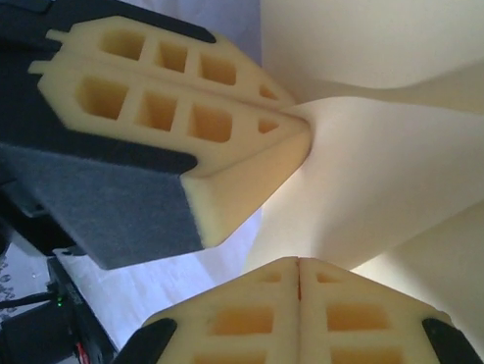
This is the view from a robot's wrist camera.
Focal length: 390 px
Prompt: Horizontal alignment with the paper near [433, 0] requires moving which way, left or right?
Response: Right.

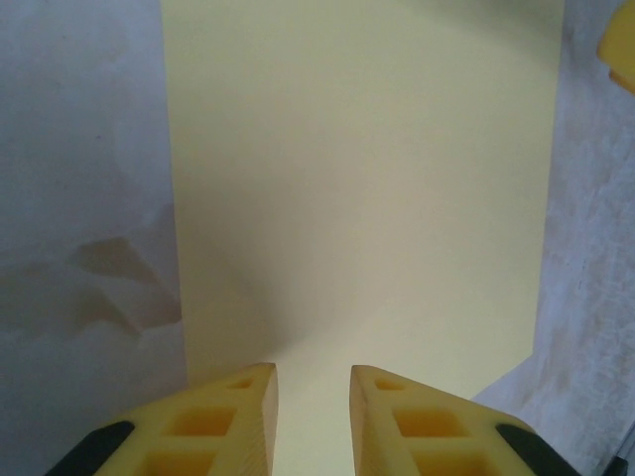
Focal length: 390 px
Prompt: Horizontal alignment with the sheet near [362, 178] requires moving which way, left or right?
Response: Right.

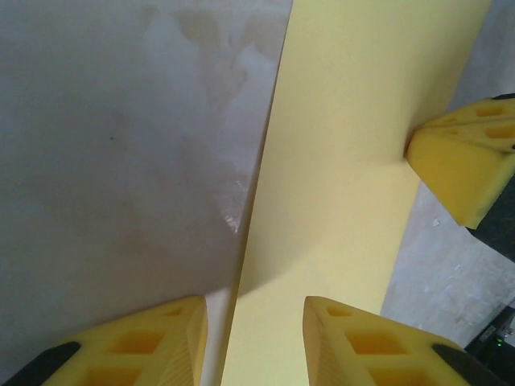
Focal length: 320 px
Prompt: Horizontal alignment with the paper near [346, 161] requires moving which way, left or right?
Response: Right.

